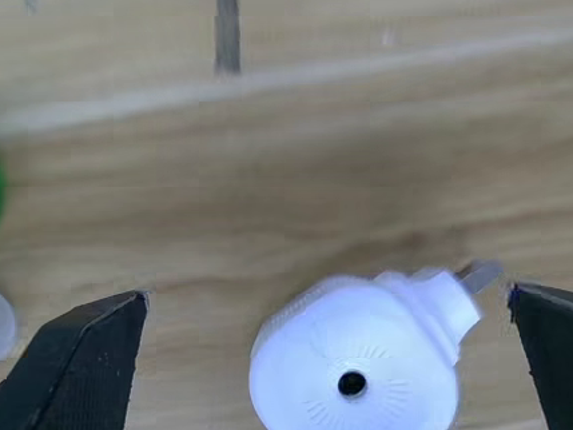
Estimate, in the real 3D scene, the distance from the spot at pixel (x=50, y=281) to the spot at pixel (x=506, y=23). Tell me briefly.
About 18.8 cm.
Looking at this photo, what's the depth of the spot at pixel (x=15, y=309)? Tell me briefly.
It's roughly 18.1 cm from the lens.
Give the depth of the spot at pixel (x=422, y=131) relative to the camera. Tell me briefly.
Approximately 18.9 cm.
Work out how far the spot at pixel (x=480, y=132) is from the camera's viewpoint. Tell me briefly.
Close to 18.9 cm.
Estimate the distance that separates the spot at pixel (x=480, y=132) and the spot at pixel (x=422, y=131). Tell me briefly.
Roughly 2.1 cm.
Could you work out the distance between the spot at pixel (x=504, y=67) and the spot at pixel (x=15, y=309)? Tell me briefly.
About 19.5 cm.
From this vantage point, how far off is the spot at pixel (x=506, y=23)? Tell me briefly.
19.3 cm or so.
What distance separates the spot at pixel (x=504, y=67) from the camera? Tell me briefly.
19.2 cm.
